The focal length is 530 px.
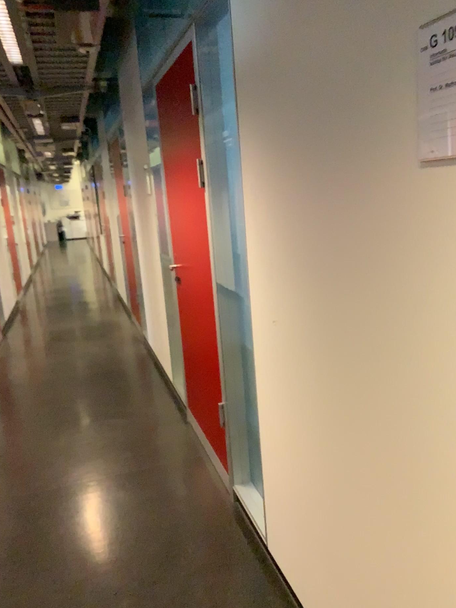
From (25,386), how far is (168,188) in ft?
7.31

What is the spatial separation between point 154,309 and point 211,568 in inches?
99.4

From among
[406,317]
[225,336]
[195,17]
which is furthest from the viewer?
[225,336]

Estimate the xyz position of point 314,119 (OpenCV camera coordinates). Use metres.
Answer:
(0.21, -0.44, 1.26)

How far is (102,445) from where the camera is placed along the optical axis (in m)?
3.25

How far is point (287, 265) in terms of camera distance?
155 cm

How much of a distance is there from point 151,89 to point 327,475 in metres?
2.63

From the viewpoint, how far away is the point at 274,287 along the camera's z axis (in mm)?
1684

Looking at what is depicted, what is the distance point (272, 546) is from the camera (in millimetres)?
2055

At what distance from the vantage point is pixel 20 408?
12.9ft

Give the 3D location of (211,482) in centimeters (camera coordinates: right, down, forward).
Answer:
(-9, 92, 274)

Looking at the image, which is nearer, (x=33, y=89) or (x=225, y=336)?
(x=225, y=336)

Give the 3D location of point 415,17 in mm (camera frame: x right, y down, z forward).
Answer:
(309, -470, 865)

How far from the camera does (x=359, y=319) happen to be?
1189 mm

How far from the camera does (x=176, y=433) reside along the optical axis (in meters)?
3.35

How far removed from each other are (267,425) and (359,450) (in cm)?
70

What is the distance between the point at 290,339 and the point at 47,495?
182cm

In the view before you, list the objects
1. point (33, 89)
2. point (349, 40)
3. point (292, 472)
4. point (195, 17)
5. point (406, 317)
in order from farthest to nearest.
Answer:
point (33, 89), point (195, 17), point (292, 472), point (349, 40), point (406, 317)

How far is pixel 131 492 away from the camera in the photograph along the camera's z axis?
8.91ft

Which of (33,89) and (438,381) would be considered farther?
(33,89)

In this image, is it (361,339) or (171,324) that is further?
(171,324)

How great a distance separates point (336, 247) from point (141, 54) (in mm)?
2935

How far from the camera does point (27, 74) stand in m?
3.10
